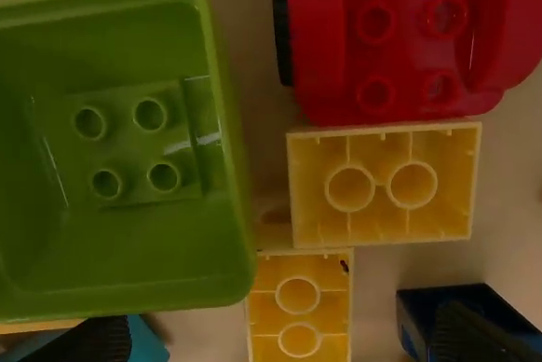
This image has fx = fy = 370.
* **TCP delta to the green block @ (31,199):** Left: 68 mm, then up: 28 mm, then forward: 17 mm.
